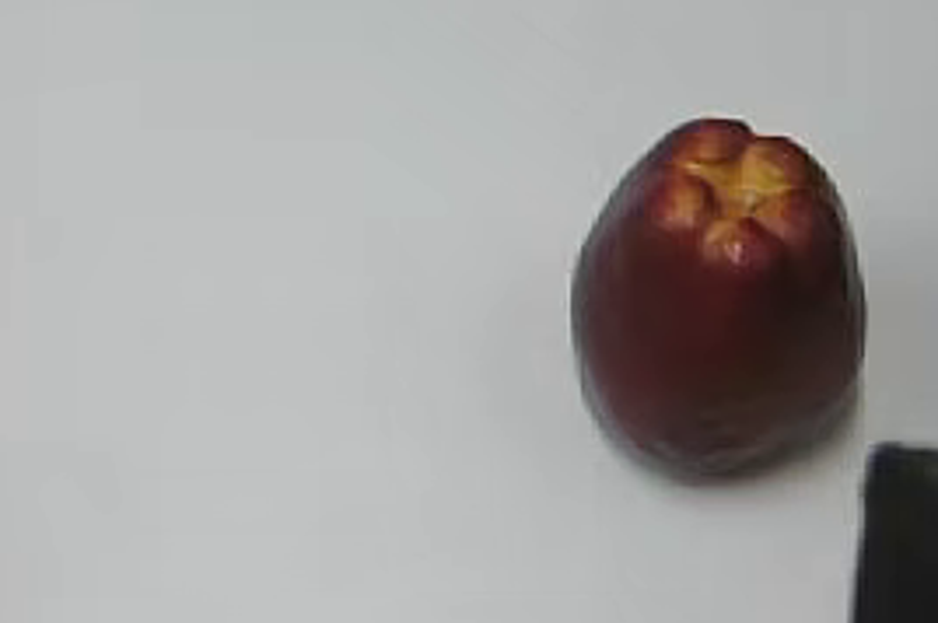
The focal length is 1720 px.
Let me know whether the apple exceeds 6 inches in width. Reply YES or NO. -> NO
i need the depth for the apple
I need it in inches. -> approximately 15.2 inches
